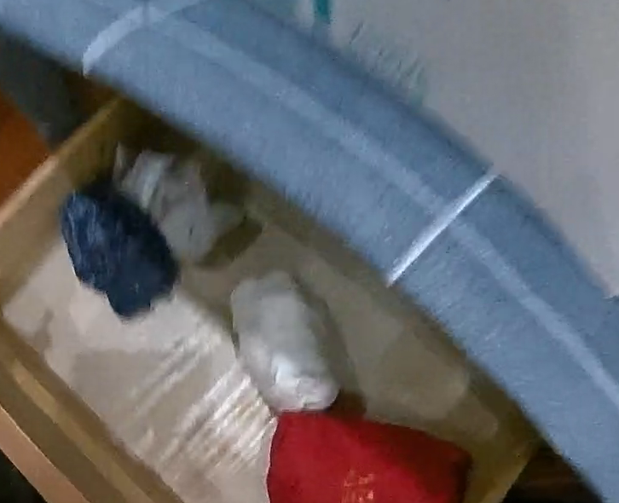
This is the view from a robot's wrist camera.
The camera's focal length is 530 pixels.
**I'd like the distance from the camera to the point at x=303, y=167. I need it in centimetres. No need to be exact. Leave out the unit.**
15

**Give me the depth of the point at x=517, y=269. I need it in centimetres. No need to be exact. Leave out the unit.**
14

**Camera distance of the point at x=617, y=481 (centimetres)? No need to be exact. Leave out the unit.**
12

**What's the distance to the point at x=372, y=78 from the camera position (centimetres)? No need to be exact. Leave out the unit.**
17

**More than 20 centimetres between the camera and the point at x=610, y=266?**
no

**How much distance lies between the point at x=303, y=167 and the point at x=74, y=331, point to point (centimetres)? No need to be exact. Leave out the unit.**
28

